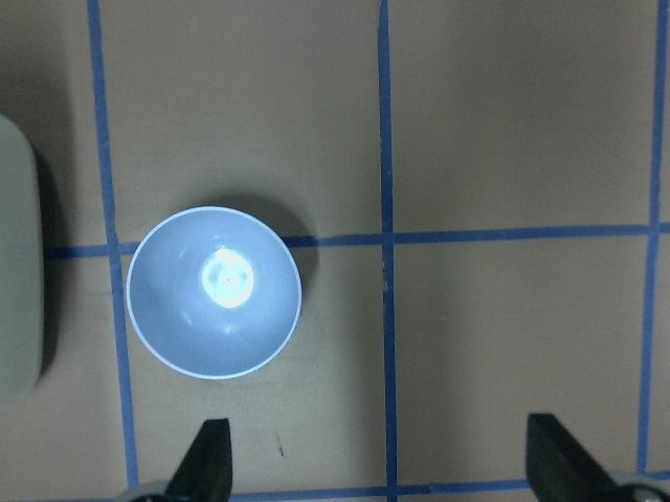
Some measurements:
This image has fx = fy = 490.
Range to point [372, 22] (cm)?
39.9 cm

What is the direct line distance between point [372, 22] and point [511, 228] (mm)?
211 mm

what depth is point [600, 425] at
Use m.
0.468 m

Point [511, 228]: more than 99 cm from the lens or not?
No

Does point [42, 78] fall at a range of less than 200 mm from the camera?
No

